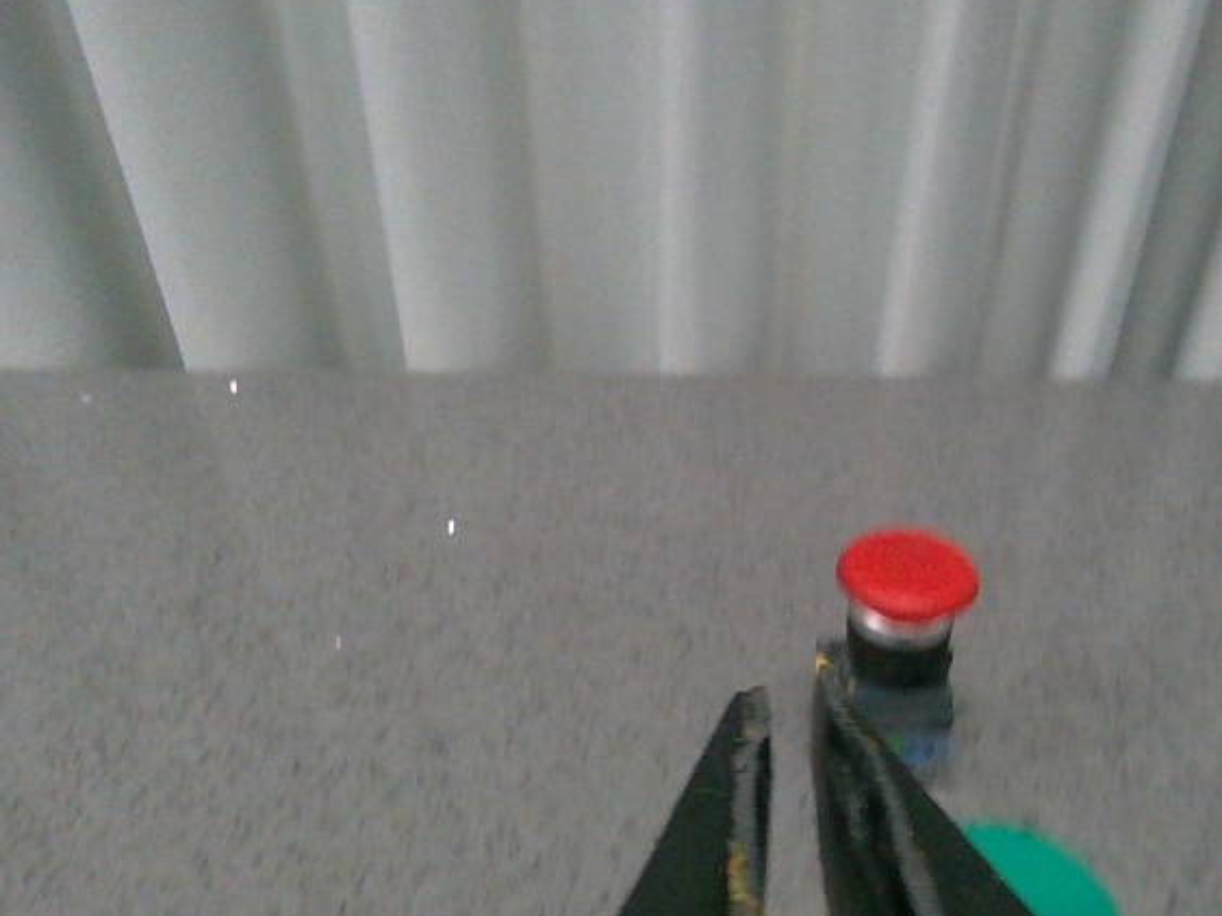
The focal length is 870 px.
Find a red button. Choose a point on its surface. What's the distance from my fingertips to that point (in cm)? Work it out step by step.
Where the fingertips would meet: pixel (782, 682), depth ~ 10.2 cm
Red button: pixel (908, 576), depth ~ 23.2 cm
Forward = object depth - fingertip depth = 23.2 - 10.2 = 13.0 cm
Right of the fingertips ~ 4.7 cm
Down from the fingertips ~ -0.5 cm
Total distance = sqrt(forward**2 + right**2 + down**2) = sqrt(13.0**2 + 4.7**2 + (-0.5)**2) = 13.8 cm
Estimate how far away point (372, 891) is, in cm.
23.3
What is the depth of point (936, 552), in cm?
24.0
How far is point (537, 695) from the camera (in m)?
0.30
